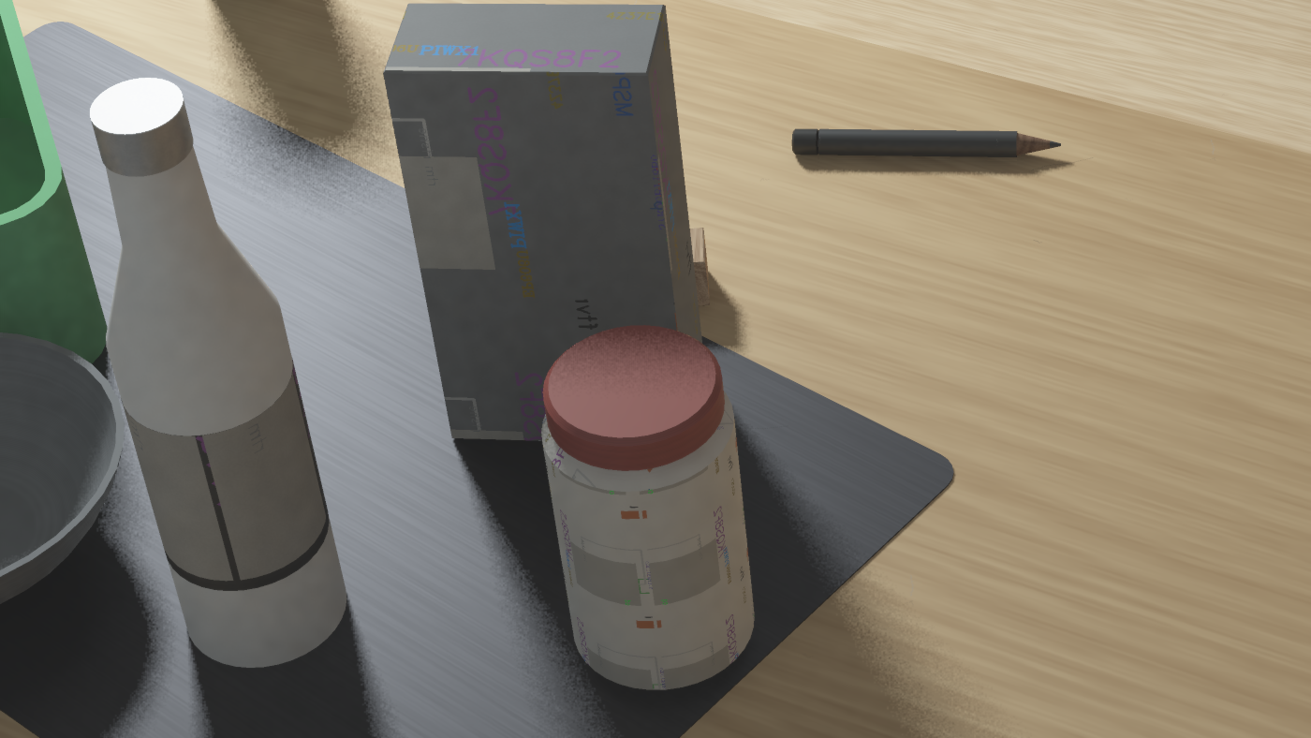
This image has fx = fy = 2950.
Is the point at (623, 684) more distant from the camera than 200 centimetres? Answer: no
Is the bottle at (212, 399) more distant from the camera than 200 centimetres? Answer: no
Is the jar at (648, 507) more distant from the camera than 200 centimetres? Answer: no
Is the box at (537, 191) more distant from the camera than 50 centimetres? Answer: yes
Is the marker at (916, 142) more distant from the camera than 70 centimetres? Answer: yes
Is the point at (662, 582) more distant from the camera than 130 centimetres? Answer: no
